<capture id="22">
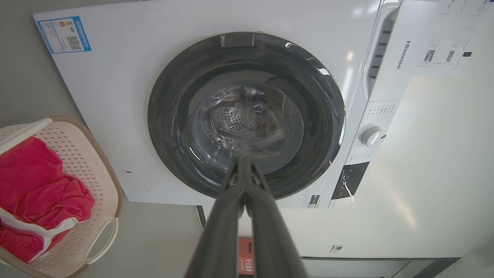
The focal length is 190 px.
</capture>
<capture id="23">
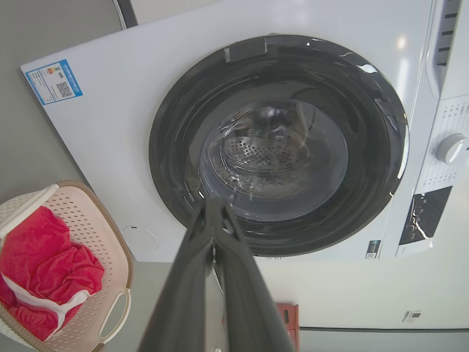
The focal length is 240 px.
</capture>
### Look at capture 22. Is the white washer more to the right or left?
Left.

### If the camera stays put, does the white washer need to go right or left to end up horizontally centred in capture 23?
Right.

